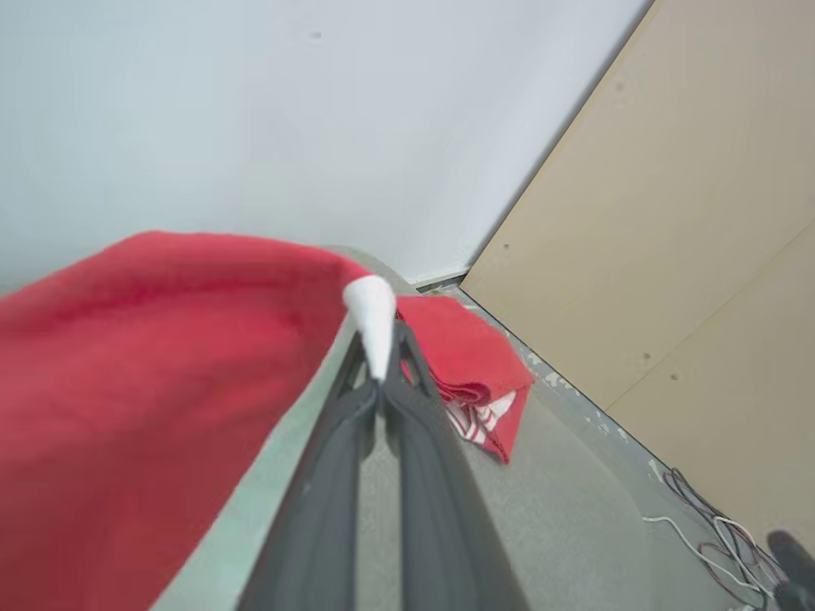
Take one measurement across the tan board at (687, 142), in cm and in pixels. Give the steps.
True span ≈ 57.7 cm
Opposite edges: (612, 67), (787, 242)
Span in pixels = √((787 − 612)² + (242 − 67)²) = 247 px
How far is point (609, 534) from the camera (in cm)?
37.2
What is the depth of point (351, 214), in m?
0.730
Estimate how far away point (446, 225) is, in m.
1.039
